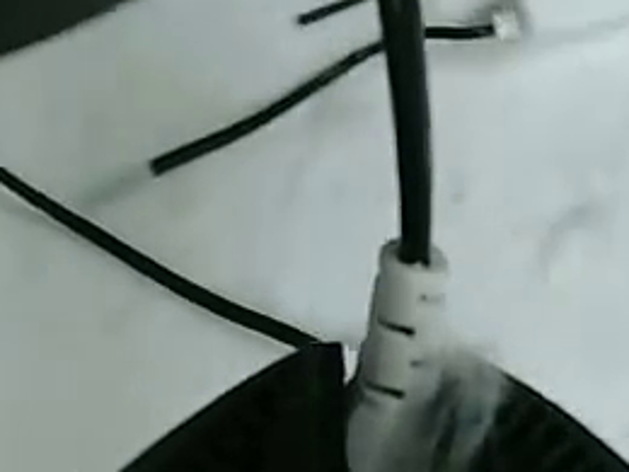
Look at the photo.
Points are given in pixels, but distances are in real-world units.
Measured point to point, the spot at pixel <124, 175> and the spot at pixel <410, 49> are 24.5 cm apart.
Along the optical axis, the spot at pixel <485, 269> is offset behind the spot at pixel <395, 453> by 20.7 cm.
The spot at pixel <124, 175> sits 34.9 cm from the camera.
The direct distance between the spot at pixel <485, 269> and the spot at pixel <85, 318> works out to 12.0 cm.
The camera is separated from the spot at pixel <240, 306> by 33.1 cm.
